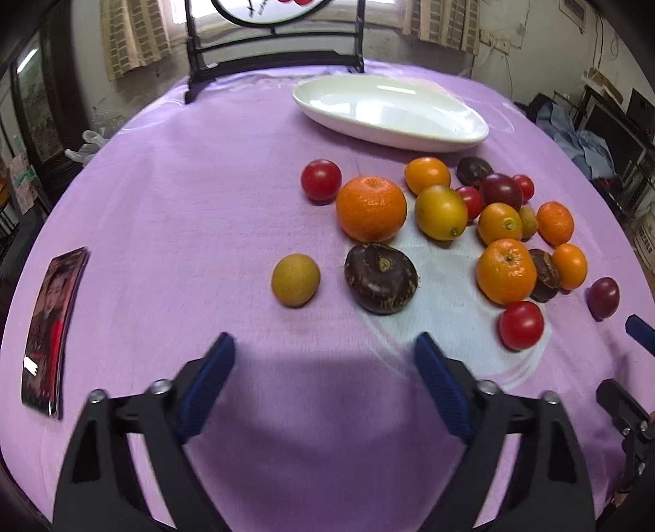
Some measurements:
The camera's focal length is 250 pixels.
- From where the camera is, is the purple cloth near (184, 196) the more distant one compared to the small yellow fruit near (295, 279)?
- yep
- What's the camera's distance to the spot at pixel (279, 203)?
- 18.5 centimetres
- In this picture, how far from the camera is the spot at pixel (222, 68)?
- 37.3 centimetres
- What's the distance to the spot at pixel (395, 222) from the camera position?
- 14.6 centimetres
- how far away is the spot at pixel (227, 156) from the camera in this shot
- 22.4 centimetres
- depth of the spot at pixel (343, 290)
- 14.5 centimetres
- Let me know whether the spot at pixel (412, 298) is farther from the camera than 6 centimetres.
- yep
- Report the depth value at the spot at pixel (141, 364).
- 11.4 centimetres
